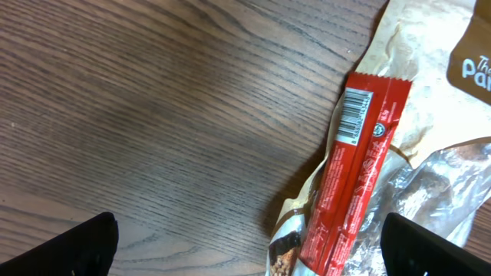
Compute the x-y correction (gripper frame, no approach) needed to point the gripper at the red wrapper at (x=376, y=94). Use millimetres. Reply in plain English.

In the gripper's own frame, pointing the fingers straight at the red wrapper at (x=376, y=94) calls for a shift of 75 mm right and 32 mm up.

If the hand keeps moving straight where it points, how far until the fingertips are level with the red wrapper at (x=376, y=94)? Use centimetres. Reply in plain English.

The remaining forward travel before the fingers are even with the red wrapper at (x=376, y=94) is 6.9 cm.

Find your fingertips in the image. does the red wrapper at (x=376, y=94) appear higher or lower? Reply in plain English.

In the image, the red wrapper at (x=376, y=94) appears higher than the fingertips.

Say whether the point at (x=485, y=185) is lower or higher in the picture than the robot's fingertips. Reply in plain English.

In the picture, the point at (x=485, y=185) appears higher than the robot's fingertips.

